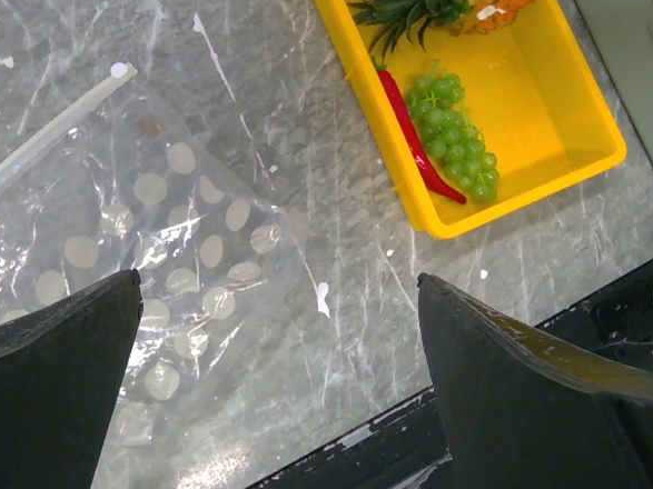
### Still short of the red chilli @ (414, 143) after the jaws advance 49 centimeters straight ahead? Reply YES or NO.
NO

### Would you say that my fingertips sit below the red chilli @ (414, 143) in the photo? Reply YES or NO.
YES

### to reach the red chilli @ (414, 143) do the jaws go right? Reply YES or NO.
YES

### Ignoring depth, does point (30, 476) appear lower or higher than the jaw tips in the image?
lower

